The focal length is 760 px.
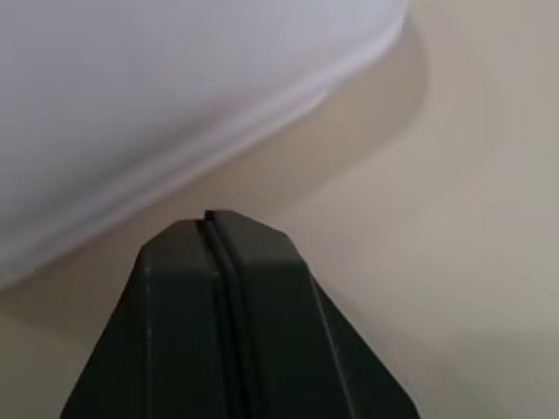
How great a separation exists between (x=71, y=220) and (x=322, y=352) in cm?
3.7

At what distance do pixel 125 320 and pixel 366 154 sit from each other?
0.184ft

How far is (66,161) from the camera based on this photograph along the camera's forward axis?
0.284 ft

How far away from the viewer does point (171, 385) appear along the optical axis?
0.062m

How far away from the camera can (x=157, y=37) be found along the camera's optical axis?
9.4cm

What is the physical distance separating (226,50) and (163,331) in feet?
0.145

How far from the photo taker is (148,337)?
2.60 inches

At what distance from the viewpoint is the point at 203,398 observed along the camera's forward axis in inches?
2.43

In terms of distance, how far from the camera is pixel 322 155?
114 millimetres

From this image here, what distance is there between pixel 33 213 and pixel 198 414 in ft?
0.117

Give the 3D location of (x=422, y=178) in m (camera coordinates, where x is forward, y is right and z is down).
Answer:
(0.121, 0.021, -0.005)

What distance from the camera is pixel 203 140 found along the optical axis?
3.77 inches

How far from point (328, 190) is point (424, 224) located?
0.054 feet

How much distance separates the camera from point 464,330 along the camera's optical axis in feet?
0.385

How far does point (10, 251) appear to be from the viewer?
8.4 centimetres

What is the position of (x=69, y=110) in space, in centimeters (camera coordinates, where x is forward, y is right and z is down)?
(8.8, -2.5, -1.2)

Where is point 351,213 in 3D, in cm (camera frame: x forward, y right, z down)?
(11.4, 1.0, 0.0)
